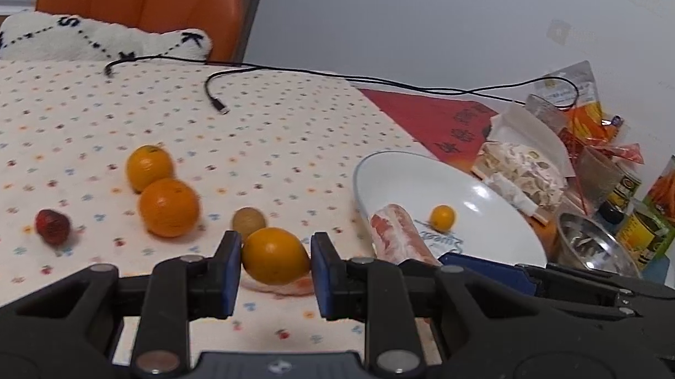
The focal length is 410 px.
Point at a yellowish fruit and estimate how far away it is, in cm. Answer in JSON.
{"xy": [274, 255], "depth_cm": 14.7}
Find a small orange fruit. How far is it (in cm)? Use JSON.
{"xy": [167, 203], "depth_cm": 26.7}
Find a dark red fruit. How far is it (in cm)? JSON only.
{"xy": [54, 228], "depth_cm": 23.0}
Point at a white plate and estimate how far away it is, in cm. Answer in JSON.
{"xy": [492, 230], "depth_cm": 38.7}
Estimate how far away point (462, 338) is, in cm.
6.8
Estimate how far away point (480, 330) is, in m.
0.064
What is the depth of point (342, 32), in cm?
142.6
